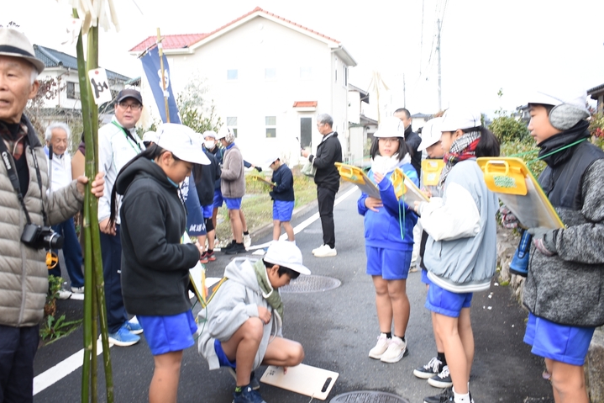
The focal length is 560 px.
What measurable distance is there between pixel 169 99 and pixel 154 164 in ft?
8.22

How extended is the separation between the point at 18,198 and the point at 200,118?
865 inches

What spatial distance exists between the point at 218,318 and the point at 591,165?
7.50 feet

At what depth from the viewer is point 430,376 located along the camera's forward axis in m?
4.20

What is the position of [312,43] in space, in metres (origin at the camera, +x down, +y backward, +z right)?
(-8.55, -30.10, 0.59)

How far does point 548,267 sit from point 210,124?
2189 cm

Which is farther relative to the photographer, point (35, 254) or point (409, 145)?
point (409, 145)

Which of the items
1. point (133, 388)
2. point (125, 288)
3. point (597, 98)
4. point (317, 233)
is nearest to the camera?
point (125, 288)

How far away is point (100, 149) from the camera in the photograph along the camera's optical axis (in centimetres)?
457

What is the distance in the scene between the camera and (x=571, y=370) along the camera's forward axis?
2.83 metres

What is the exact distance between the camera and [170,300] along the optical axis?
3044mm

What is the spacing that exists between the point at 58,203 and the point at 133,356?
226 cm

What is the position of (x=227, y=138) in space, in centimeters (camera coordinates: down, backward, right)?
(-100, -880, -118)

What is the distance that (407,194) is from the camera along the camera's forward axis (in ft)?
12.1

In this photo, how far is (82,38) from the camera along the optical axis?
2.51 metres

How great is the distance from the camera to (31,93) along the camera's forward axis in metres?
2.54

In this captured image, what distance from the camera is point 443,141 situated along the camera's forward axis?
3.72 m

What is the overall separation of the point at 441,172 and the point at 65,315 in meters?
3.91

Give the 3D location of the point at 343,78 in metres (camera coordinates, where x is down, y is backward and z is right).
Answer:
(-7.55, -34.26, 2.53)

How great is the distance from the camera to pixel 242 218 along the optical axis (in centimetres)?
932

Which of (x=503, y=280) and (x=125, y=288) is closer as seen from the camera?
(x=125, y=288)

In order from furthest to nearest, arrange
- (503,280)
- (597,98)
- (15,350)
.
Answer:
(597,98) > (503,280) > (15,350)

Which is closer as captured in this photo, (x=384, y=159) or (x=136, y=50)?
(x=384, y=159)
